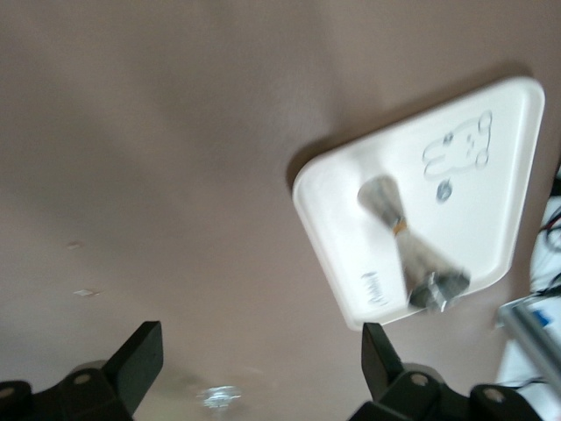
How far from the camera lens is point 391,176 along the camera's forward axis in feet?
1.026

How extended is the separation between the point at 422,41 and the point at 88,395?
10.72 inches

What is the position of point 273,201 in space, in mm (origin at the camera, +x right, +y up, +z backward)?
(-9, 12, -310)

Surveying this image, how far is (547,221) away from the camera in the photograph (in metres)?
0.409

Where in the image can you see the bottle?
(404, 249)

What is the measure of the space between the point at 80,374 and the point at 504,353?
31.72 inches

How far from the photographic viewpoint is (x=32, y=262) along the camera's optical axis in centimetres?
30.5

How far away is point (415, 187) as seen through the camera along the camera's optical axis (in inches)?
12.90

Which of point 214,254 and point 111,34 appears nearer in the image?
point 111,34

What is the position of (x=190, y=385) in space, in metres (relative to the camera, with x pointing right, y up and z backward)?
(-0.143, -0.265, -0.523)

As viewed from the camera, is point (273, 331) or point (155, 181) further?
point (273, 331)

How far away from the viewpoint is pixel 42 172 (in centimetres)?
25.1

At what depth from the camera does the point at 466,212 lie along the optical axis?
36.7 cm

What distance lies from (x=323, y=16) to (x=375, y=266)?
0.277 m

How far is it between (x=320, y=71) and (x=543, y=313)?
0.592 m

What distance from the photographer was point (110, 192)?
273mm

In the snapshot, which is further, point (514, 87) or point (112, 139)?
point (514, 87)

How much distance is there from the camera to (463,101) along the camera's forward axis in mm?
273

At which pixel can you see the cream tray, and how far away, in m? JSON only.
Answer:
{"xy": [483, 210], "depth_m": 0.370}
